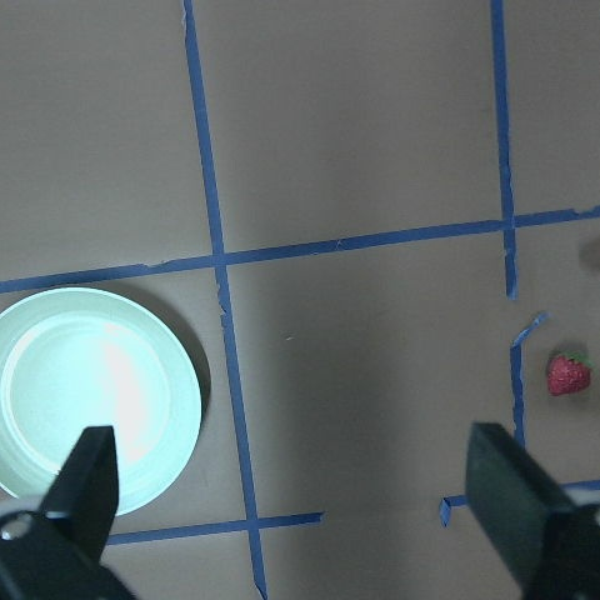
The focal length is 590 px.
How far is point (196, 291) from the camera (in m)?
0.489
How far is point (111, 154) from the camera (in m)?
0.473
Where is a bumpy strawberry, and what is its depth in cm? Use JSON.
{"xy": [570, 369], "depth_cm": 46.9}
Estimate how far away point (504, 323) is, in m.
0.490
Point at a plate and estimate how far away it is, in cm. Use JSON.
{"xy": [73, 359], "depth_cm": 49.3}
